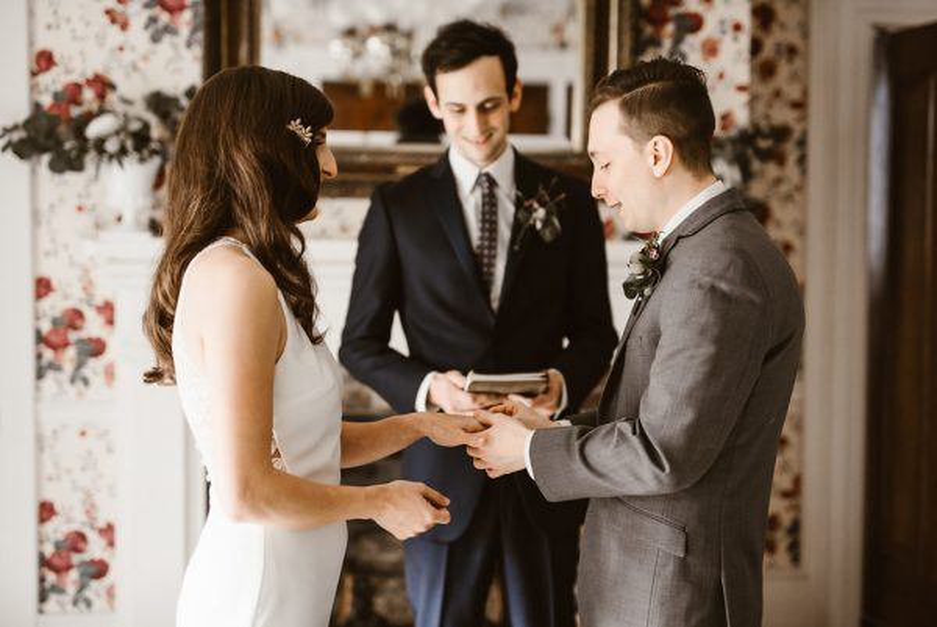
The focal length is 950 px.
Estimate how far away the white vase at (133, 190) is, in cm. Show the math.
Edge pixels: (130, 159), (130, 231)
Physical span ≈ 24.8 cm
Span in pixels = 231 − 159 = 72 px
Distance = focal length × physical span ÷ span in pixels = 950 × 24.8 ÷ 72 = 327.2 cm
